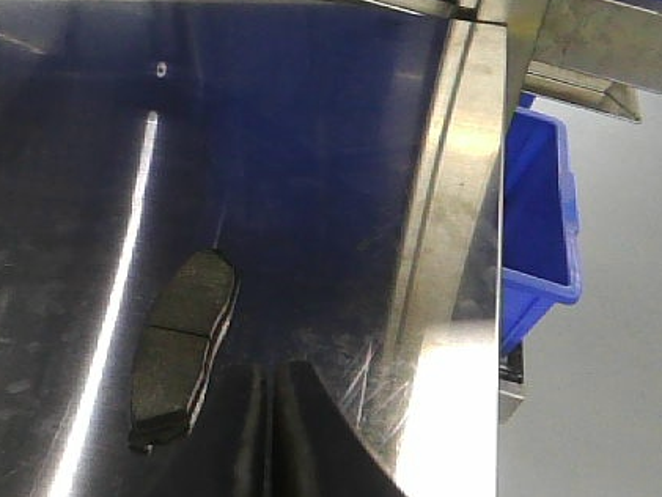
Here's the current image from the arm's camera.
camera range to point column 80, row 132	47 centimetres
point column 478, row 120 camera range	51 centimetres
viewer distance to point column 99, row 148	46 centimetres
